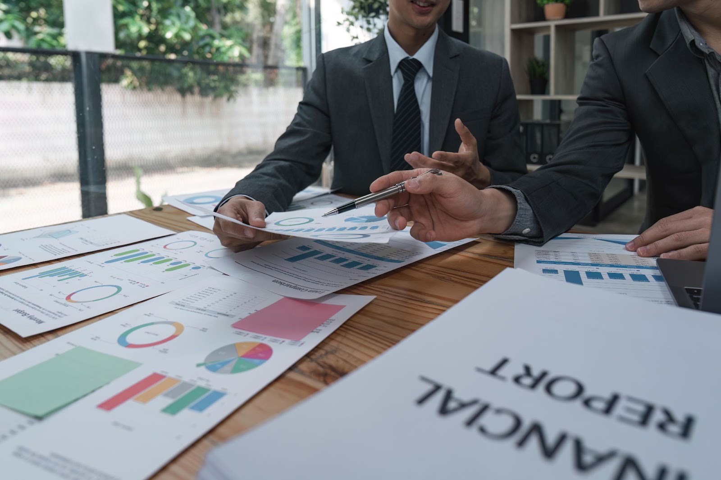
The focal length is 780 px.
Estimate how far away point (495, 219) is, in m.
0.869
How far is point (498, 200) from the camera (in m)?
0.873
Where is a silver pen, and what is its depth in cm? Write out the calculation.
Position in the image: (376, 194)
Endpoints: (324, 216), (440, 170)
Size in pixels = √((440 - 324)² + (216 - 170)²) = 125 px
Real size ≈ 12.8 cm
Distance = focal length × real size / size in pixels = 780 × 12.8 / 125 = 79.9 cm
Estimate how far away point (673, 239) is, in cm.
80.6
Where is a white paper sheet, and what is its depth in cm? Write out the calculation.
Position in the image: (325, 262)
Endpoints: (208, 264), (474, 238)
Size in pixels = √((474 - 208)² + (264 - 238)²) = 267 px
Real size ≈ 27.4 cm
Distance = focal length × real size / size in pixels = 780 × 27.4 / 267 = 80.0 cm
